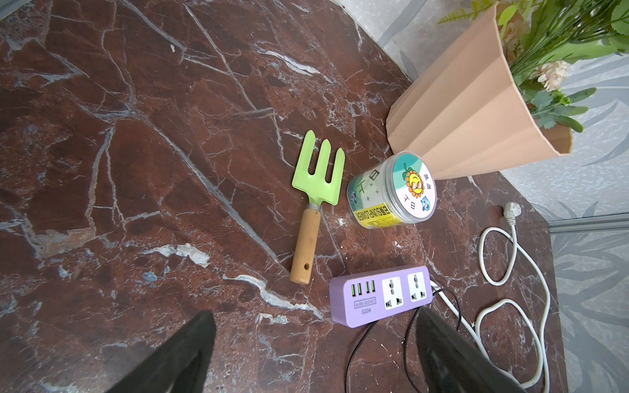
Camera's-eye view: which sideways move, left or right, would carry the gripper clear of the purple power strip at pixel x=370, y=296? left
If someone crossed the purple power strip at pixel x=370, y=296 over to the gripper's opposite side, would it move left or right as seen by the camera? left
